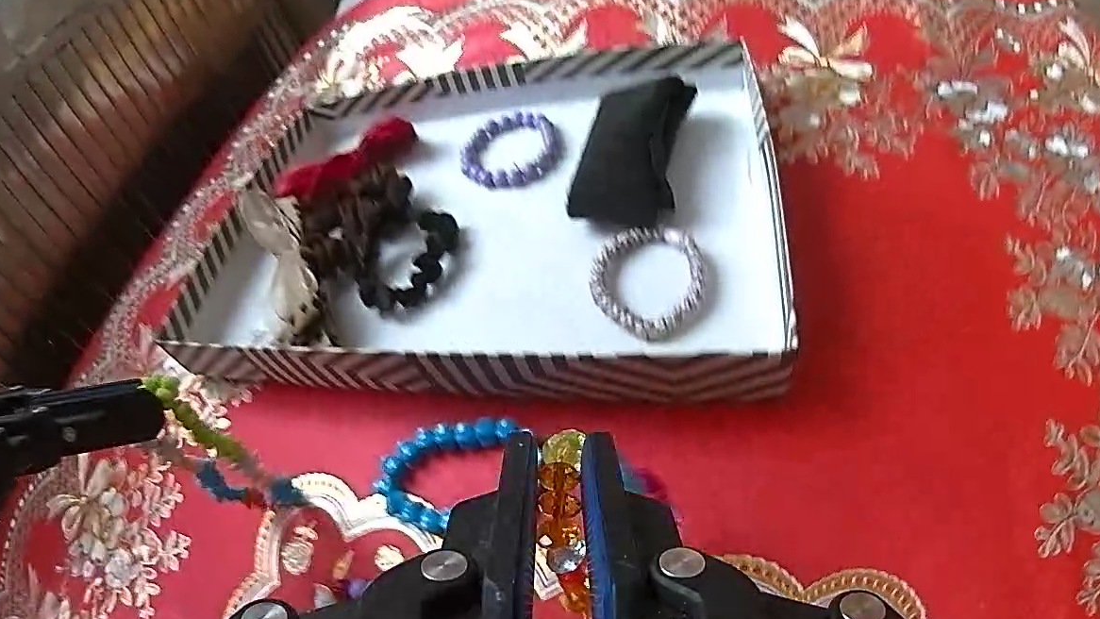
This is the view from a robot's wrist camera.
the black pouch z-depth ... 27.6 centimeters.
the black pouch - width ... 4.3 centimeters.
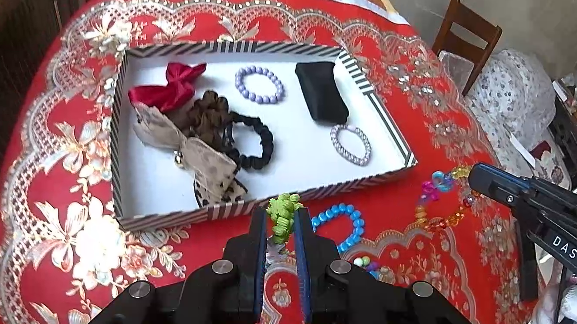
the black scrunchie located at 244,161 z-depth ... 26.9 centimeters.
the black scrunchie located at 244,161 - width ... 5.4 centimeters.
